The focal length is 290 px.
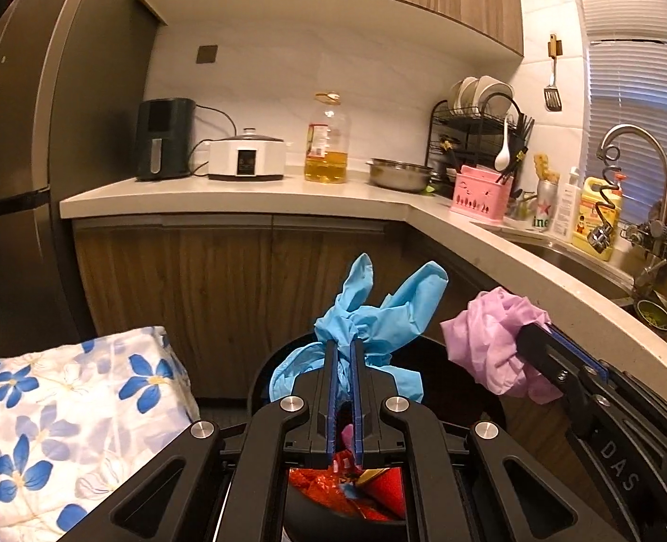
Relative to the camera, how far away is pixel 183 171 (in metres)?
0.891

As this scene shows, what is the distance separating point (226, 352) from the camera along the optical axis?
0.799m

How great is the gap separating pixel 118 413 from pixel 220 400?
742 mm

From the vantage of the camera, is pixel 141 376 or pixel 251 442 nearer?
pixel 251 442

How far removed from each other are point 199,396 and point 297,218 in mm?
699

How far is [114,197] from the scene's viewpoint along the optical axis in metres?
0.551

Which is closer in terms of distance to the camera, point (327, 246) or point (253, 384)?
point (253, 384)

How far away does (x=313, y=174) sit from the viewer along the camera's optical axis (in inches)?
38.49

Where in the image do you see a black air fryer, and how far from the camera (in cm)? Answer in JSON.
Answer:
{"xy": [163, 140], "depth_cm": 77.5}

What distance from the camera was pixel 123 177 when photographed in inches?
33.83

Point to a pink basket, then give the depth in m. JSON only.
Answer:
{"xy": [480, 195], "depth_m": 0.657}

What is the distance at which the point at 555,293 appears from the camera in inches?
10.76

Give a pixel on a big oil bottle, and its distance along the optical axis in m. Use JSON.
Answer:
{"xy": [327, 140], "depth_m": 0.924}

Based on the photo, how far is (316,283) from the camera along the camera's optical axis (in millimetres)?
766

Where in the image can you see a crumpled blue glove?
(373,312)

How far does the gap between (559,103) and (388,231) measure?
2.725ft

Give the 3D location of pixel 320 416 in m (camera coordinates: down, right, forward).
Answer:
(0.041, -0.004, 0.074)

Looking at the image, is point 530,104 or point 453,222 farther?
point 530,104

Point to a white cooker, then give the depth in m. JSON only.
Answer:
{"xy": [246, 154], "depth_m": 0.805}

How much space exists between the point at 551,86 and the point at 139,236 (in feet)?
4.675

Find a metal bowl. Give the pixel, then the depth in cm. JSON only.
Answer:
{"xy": [399, 173], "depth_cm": 100.6}

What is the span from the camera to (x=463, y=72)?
107.6 centimetres

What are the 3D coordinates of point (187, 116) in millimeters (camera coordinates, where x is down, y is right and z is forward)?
(-560, -532, 834)
